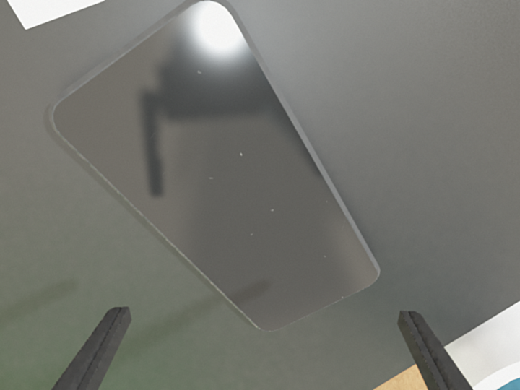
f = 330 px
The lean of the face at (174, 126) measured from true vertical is 90°.
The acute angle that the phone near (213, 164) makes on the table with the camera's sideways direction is 59°.
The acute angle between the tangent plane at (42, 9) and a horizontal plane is 0°.
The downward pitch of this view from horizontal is 58°.
